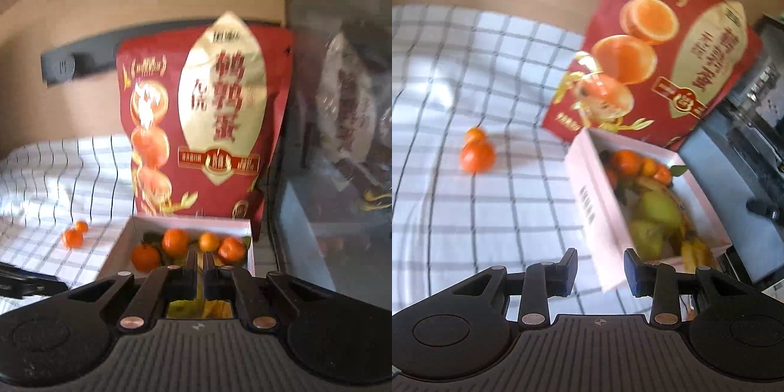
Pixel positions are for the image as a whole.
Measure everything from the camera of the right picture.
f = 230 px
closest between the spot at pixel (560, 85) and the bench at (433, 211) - the bench at (433, 211)
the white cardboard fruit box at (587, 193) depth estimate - 0.263 m
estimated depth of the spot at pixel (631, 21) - 0.225 m
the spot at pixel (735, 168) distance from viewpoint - 0.339 m
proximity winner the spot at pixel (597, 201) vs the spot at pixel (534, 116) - the spot at pixel (597, 201)
